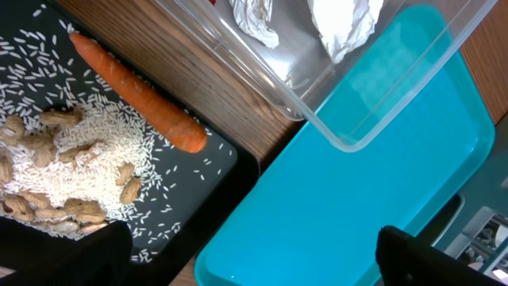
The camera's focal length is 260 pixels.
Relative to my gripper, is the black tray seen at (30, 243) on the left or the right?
Hmm, left.

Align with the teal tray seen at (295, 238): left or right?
From what I can see, right.

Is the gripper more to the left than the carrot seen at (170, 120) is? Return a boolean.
false

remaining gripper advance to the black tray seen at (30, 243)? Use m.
Approx. 0.093 metres.

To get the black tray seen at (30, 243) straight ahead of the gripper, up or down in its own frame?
Move the gripper down.

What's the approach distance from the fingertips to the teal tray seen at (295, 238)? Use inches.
7.1 inches forward.

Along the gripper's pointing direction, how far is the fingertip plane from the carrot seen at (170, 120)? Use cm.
12.9 centimetres more.

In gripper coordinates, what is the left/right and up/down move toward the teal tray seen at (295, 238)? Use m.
Move 0.054 metres right and 0.192 metres down.

